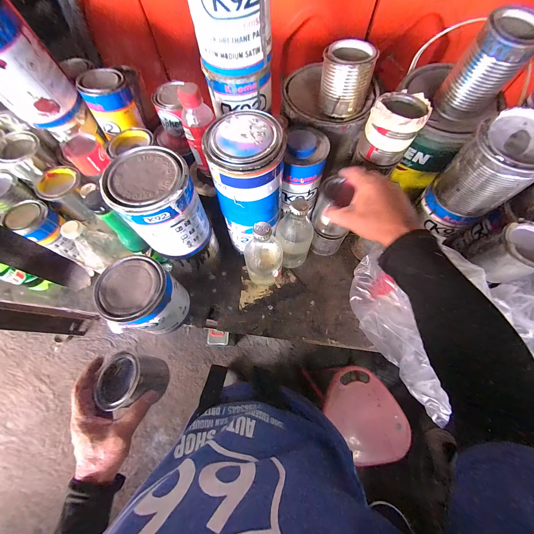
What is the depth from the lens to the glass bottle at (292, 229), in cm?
40.6
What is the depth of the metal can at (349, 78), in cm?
34.9
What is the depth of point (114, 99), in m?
0.358
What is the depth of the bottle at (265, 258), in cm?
40.5
